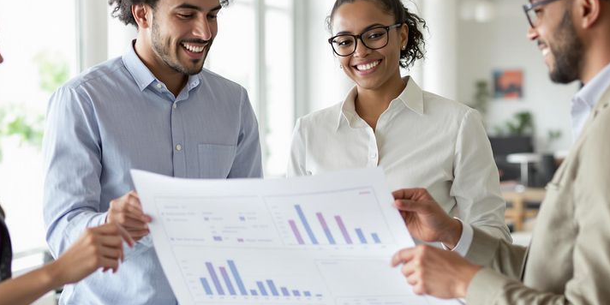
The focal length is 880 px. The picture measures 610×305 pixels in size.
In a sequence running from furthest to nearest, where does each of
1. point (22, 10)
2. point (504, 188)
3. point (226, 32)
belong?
point (504, 188) → point (226, 32) → point (22, 10)

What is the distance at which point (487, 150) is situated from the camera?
248 cm

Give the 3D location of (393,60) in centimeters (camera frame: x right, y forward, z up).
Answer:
(26, 257, 27)

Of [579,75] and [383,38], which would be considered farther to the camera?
[383,38]

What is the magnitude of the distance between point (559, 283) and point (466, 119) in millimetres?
1024

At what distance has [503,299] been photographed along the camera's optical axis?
1.49 meters

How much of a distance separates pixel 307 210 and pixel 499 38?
15.4m

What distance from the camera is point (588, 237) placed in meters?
1.42

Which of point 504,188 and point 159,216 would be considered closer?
point 159,216

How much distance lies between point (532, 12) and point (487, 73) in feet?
50.0

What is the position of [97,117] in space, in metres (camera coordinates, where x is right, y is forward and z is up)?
(-0.52, 2.18, 0.09)

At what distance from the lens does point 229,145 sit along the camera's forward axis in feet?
7.89

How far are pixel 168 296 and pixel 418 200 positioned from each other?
670 mm

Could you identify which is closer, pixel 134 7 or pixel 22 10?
pixel 134 7

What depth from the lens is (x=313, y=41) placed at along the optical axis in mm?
10962

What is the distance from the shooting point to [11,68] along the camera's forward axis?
5229 mm

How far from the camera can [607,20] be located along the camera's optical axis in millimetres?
1529

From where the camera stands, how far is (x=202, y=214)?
5.57ft

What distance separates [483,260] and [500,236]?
380 millimetres

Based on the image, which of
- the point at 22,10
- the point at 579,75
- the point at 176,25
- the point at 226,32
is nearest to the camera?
the point at 579,75

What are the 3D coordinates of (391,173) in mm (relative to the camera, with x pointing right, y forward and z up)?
(243, 2504, -59)

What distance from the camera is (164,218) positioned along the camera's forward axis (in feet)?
5.70

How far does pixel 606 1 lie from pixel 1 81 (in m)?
4.29
